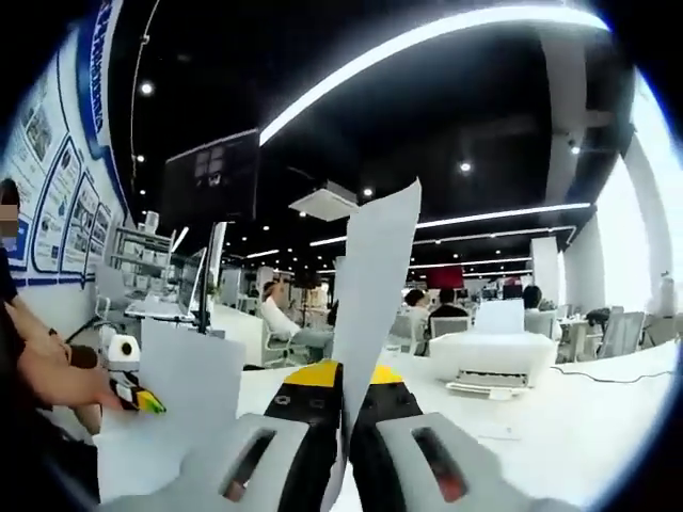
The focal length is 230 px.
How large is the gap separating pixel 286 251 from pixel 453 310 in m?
4.176

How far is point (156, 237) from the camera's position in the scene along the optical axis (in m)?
3.361

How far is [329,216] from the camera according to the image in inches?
154.19

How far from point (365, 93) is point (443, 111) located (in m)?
0.845

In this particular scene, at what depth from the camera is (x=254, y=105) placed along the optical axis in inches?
74.29

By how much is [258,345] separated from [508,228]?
17.330 feet

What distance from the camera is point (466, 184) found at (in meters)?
2.962

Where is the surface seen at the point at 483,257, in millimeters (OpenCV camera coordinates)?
(3943, -50, 5365)

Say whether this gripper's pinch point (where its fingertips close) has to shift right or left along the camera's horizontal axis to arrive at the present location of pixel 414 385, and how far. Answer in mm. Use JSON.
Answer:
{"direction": "right", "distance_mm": 215}

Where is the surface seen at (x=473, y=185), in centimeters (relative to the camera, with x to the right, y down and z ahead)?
(205.2, -116.4, 294.9)

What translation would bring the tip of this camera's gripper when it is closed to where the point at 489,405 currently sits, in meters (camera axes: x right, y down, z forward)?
(0.355, 0.309, 0.251)

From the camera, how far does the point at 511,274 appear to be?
4.899 metres

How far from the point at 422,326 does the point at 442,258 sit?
3723mm

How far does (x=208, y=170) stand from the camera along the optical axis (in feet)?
2.394

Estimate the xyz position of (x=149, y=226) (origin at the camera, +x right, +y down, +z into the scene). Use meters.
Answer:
(-3.917, -0.669, 3.306)

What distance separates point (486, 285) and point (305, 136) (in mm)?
5586

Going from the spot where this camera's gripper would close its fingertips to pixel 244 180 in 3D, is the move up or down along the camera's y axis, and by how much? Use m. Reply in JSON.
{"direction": "up", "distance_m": 0.331}

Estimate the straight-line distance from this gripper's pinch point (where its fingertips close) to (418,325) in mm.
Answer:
2585

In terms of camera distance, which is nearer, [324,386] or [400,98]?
[324,386]

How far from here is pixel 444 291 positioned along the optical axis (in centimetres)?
252.8

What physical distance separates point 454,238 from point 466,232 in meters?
0.372

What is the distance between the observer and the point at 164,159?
8.247 feet

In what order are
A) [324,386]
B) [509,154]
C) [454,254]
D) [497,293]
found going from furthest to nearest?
[454,254]
[497,293]
[509,154]
[324,386]

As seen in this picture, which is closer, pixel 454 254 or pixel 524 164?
pixel 524 164

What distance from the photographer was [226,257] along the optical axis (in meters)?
5.118

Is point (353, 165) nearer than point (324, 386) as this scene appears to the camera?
No

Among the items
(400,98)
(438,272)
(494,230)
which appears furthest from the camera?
(494,230)
